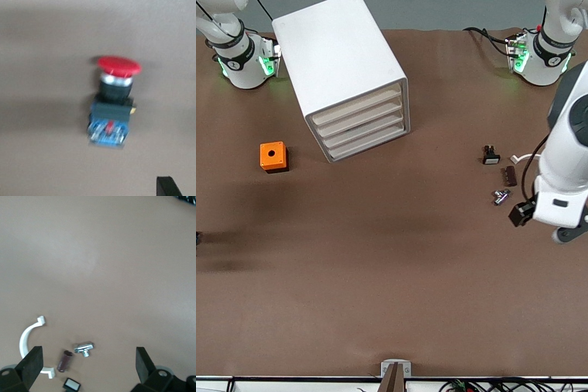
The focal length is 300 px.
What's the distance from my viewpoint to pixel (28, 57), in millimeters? 274 millimeters
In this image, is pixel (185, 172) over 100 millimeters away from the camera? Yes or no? Yes
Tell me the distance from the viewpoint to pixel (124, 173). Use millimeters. 316 millimeters
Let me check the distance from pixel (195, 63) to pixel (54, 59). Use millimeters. 133 millimeters
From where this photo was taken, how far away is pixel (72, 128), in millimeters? 298 millimeters
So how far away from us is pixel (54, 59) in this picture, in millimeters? 276 millimeters
